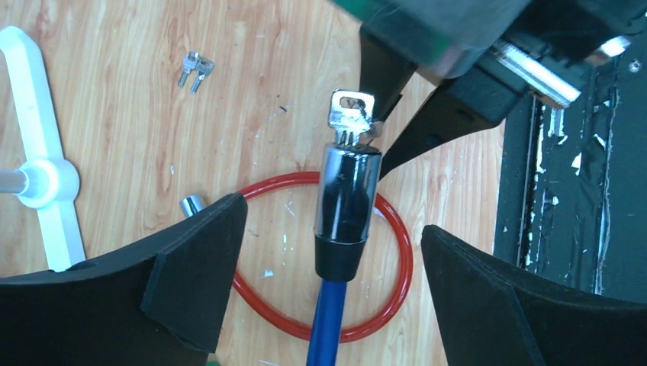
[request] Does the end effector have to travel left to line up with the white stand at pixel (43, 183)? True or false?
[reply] True
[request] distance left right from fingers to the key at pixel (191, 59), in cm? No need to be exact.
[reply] Approximately 16 centimeters left.
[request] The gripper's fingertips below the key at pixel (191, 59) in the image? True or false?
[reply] True.
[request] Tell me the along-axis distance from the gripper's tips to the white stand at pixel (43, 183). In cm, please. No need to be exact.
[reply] Approx. 14 centimeters.
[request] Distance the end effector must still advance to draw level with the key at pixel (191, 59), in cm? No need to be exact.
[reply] 27 centimeters more.
